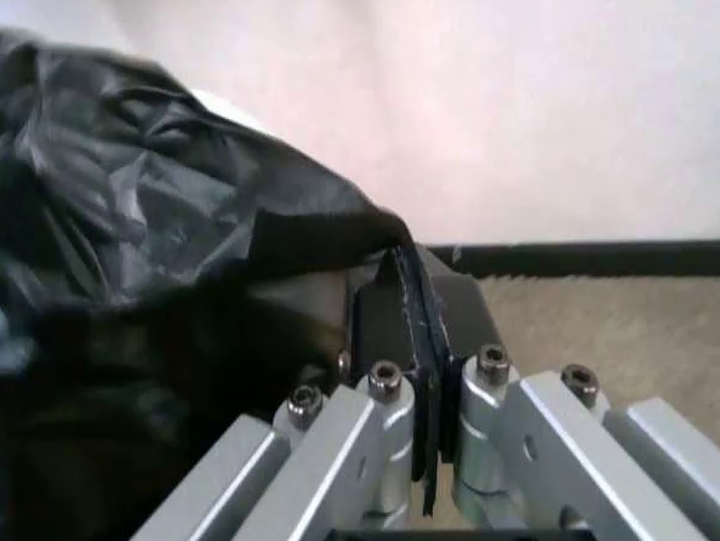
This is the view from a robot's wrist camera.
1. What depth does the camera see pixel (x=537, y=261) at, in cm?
56.5
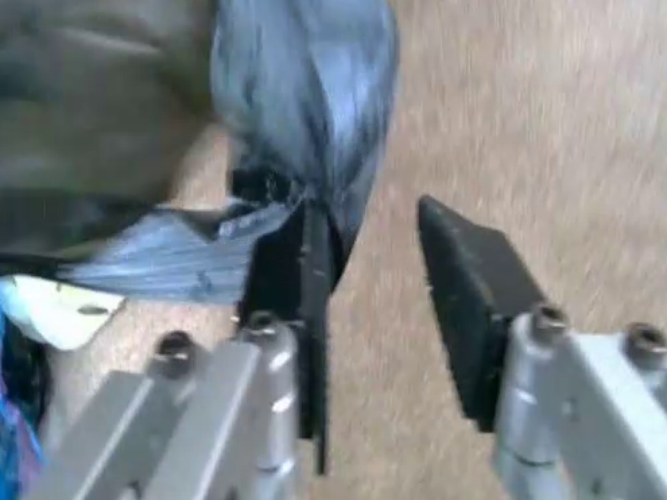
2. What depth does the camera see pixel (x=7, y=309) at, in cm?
59.1
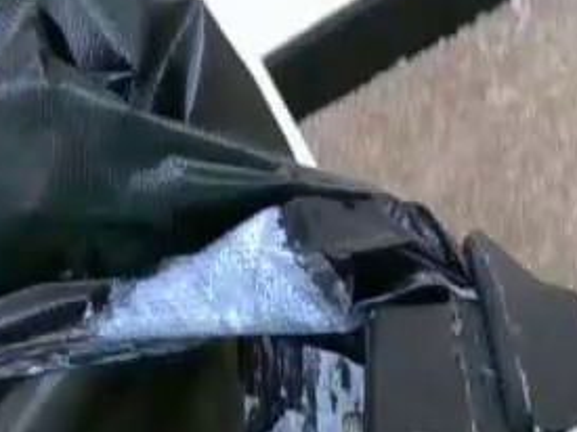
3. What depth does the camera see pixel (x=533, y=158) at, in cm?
42.6
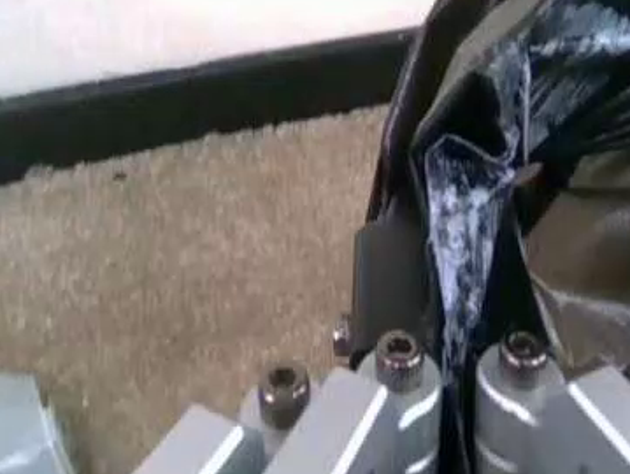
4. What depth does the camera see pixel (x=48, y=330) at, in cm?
36.3
